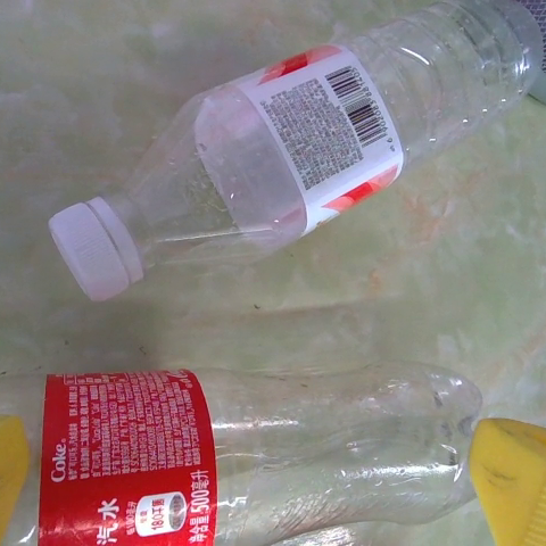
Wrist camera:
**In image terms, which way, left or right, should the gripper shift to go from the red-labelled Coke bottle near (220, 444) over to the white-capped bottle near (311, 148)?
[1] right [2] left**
1

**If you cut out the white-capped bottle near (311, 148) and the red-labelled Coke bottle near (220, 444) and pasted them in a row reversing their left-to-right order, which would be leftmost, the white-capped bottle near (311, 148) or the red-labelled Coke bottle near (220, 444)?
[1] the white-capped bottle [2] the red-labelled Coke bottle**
1

